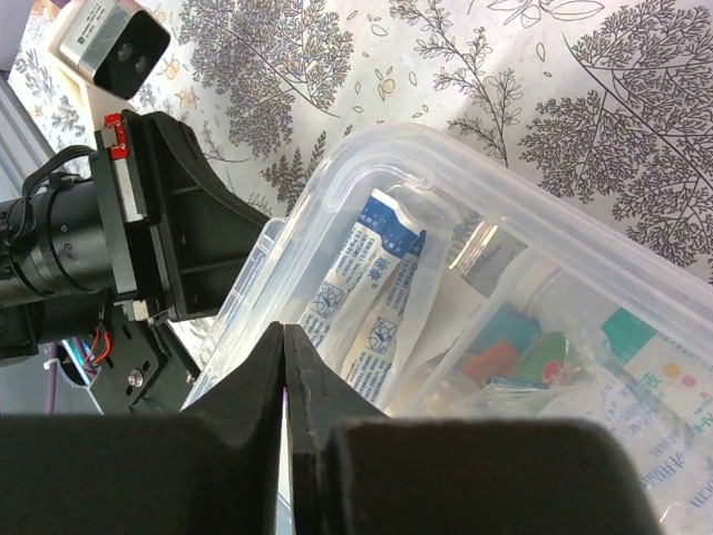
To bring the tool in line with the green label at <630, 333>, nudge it right.
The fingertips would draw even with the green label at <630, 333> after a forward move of 0.020 metres.
